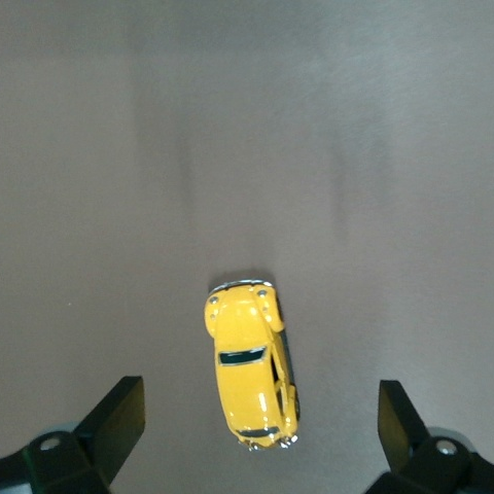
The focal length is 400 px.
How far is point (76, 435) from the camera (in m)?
0.116
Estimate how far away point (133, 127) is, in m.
0.260
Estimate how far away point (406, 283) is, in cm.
25.2
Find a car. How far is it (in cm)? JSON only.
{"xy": [252, 372], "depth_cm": 24.1}
